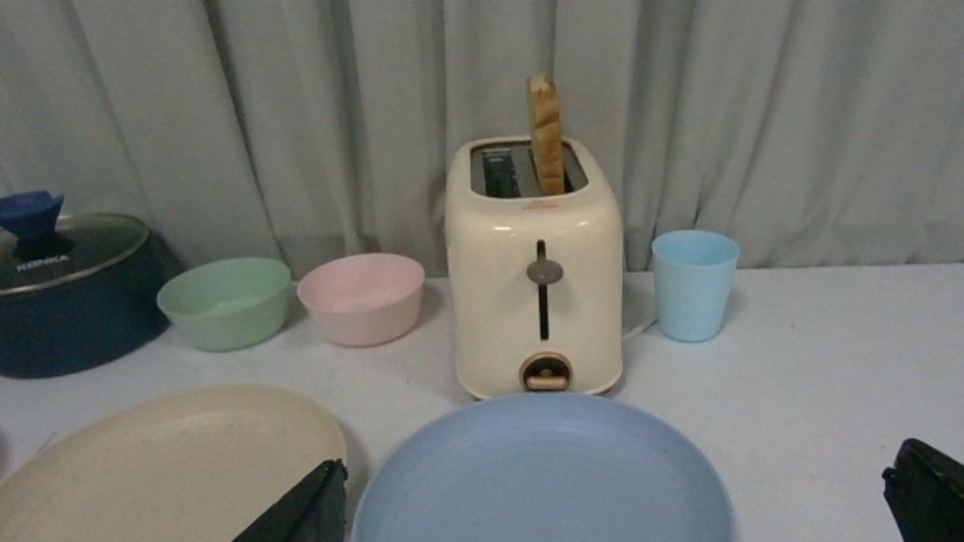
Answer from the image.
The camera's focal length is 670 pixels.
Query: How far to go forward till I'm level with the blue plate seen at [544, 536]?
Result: Approximately 211 millimeters.
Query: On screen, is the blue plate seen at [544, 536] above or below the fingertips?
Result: Below.
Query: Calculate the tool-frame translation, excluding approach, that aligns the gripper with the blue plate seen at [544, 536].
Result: 3 millimeters left, 254 millimeters down.
